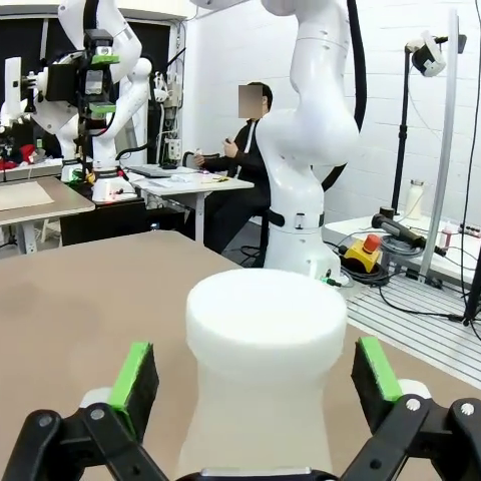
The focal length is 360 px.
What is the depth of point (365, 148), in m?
2.77
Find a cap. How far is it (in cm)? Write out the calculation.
Location: (267, 319)
Opposite edges: (187, 324), (343, 333)
Span in the image = √((343 - 187)² + (333 - 324)²) = 156 px
Real span ≈ 4.5 cm
Depth = focal length × real span / span in the image = 360 × 4.5 / 156 = 10.4 cm
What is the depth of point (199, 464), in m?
0.11
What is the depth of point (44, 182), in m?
1.99
